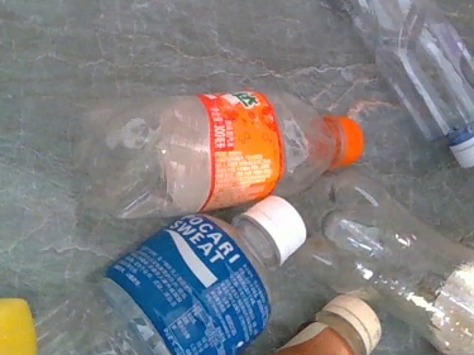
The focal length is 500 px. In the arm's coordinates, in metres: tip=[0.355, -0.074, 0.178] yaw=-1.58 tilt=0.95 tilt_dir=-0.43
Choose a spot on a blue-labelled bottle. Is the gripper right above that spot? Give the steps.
Blue-labelled bottle: at (139, 341)
Going straight down, the gripper lands at: (135, 319)
Error right in the picture ~ 0.003 m
Error up in the picture ~ -0.008 m
Picture right, in the arm's axes = (cos(yaw), sin(yaw)) = (cos(-1.58), sin(-1.58)) = (-0.009, -1.000)
Picture up, in the arm's axes = (-sin(yaw), cos(yaw)) = (1.000, -0.009)
Move = error right * picture right + error up * picture up = 0.003 * (-0.009, -1.000) + (-0.008) * (1.000, -0.009) = (-0.008, -0.003) m
New position = tip + move = (0.355, -0.074) + (-0.008, -0.003) = (0.347, -0.077) m
Distance to move = sqrt((-0.008)**2 + (-0.003)**2) = 0.009 m
Lined up (within 0.02 m)? 0.009 < 0.02, so yes
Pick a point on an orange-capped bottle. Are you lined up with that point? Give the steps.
Orange-capped bottle: at (167, 157)
Going straight down, the gripper lands at: (135, 319)
Error right in the picture ~ 0.008 m
Error up in the picture ~ 0.064 m
Picture right, in the arm's axes = (cos(yaw), sin(yaw)) = (cos(-1.58), sin(-1.58)) = (-0.009, -1.000)
Picture up, in the arm's axes = (-sin(yaw), cos(yaw)) = (1.000, -0.009)
Move = error right * picture right + error up * picture up = 0.008 * (-0.009, -1.000) + 0.064 * (1.000, -0.009) = (0.064, -0.009) m
New position = tip + move = (0.355, -0.074) + (0.064, -0.009) = (0.419, -0.083) m
Distance to move = sqrt(0.064**2 + (-0.009)**2) = 0.065 m
Lined up (within 0.02 m)? 0.065 >= 0.02, so no
